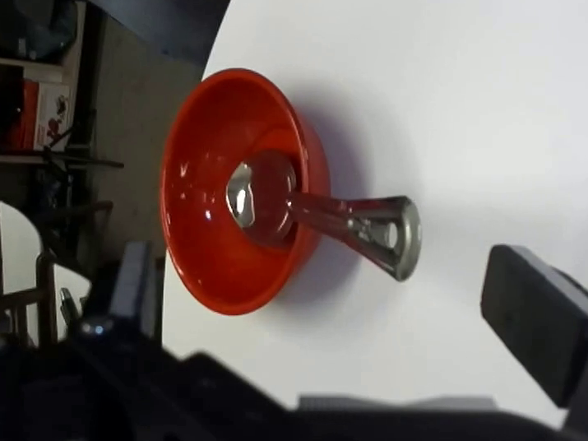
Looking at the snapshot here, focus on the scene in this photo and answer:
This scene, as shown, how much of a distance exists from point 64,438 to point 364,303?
29.9 centimetres

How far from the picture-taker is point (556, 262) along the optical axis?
12.18 inches

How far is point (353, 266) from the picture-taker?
402 mm

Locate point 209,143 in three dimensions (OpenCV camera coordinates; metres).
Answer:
(-0.065, -0.059, 0.457)

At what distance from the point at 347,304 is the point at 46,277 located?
114.2cm

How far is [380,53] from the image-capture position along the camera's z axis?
1.240 feet

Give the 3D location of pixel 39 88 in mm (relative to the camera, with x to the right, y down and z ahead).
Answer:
(-905, -471, 2028)

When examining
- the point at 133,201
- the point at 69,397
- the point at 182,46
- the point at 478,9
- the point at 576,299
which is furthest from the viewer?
the point at 133,201

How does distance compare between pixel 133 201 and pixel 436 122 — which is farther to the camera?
pixel 133 201

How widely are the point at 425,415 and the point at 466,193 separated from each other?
25.5 cm

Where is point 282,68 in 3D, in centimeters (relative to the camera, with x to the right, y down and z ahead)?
(-0.9, -11.2, 44.3)

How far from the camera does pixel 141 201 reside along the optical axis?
6.380ft

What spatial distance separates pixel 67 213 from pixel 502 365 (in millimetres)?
1772

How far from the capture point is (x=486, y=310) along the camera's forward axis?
0.17 m

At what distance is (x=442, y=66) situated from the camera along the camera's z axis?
0.35m

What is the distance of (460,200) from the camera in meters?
0.34

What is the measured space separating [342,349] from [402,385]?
1.93 inches

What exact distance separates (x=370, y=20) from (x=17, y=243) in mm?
1423

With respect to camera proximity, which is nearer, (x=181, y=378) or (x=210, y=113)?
(x=181, y=378)

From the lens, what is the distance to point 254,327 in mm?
481

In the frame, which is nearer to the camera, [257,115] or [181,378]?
[181,378]

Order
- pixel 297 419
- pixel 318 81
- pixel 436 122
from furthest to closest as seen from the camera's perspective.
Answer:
pixel 318 81 > pixel 436 122 > pixel 297 419

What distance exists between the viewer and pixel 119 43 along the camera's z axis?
2025 millimetres
